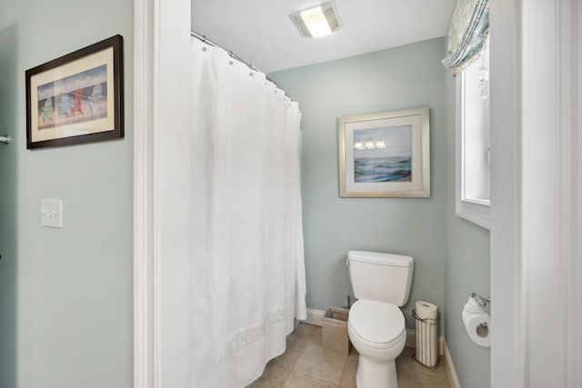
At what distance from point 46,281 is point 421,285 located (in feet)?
7.32

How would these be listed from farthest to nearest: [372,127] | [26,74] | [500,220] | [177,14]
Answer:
1. [372,127]
2. [26,74]
3. [177,14]
4. [500,220]

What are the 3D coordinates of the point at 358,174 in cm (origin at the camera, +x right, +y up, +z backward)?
(59, 17, -201)

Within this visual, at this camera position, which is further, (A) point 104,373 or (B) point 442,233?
(B) point 442,233

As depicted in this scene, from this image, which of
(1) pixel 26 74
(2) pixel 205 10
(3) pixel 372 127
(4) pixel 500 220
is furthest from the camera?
(3) pixel 372 127

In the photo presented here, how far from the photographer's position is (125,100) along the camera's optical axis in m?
0.70

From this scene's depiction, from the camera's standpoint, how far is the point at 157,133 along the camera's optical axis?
642 millimetres

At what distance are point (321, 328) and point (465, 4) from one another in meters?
2.38

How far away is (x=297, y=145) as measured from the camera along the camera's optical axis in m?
1.95

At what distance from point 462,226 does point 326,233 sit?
1.07m

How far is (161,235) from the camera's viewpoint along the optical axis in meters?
0.64

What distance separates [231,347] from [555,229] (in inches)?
54.6

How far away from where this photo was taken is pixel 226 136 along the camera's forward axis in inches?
47.0

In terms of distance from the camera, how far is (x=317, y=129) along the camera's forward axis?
217cm

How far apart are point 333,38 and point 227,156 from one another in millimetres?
1352

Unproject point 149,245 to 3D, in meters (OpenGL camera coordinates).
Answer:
(-0.40, -0.15, -0.65)

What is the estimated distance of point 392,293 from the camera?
1.72m

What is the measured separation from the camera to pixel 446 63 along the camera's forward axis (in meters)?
1.23

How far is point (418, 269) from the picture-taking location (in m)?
1.83

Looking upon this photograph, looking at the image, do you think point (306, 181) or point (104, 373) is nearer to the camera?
point (104, 373)

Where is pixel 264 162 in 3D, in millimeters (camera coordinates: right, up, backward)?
(-174, 207, -1496)

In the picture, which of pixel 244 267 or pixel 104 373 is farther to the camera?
pixel 244 267

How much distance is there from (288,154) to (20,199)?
1448mm
